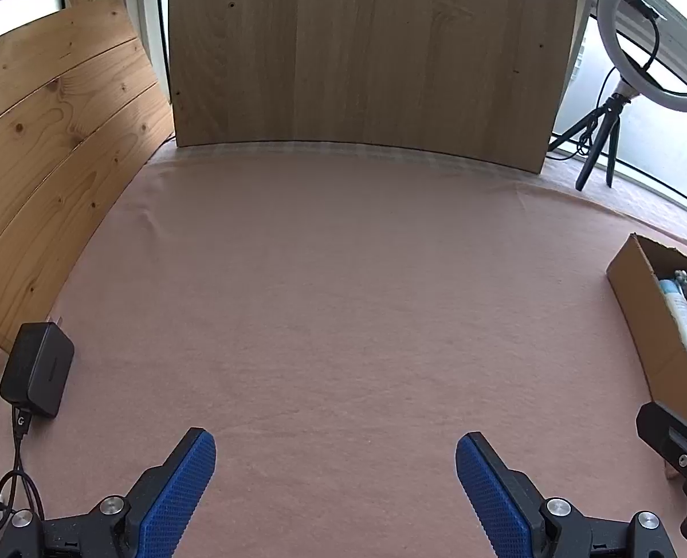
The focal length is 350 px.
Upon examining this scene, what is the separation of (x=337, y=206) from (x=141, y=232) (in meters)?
0.20

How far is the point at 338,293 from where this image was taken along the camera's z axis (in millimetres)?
278

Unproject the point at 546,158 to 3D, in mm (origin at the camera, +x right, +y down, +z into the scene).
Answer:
(365, -233, 540)

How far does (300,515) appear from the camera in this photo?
0.17 metres

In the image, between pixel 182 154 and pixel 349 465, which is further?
pixel 182 154

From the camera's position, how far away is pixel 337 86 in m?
0.41

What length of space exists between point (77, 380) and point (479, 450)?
272 mm

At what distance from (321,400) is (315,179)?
26.0 cm

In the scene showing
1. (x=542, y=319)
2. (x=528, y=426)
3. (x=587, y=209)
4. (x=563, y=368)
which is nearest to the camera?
(x=528, y=426)

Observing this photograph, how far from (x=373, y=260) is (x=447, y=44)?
0.32 m

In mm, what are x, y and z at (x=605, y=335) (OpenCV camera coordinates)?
(258, 44, 274)

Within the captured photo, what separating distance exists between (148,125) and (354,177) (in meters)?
0.31

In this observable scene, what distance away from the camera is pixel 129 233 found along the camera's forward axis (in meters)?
0.32

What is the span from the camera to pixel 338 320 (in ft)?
0.85

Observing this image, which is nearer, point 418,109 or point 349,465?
point 349,465

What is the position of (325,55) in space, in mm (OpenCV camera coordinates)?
(-20, -289, 387)

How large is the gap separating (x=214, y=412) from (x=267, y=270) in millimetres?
127

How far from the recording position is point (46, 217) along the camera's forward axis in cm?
24.7

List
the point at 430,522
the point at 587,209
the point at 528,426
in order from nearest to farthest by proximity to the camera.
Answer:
the point at 430,522
the point at 528,426
the point at 587,209

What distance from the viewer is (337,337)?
25.0 cm

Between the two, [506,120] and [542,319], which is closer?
[542,319]

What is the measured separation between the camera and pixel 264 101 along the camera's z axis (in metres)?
0.42

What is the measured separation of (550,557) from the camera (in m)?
0.04
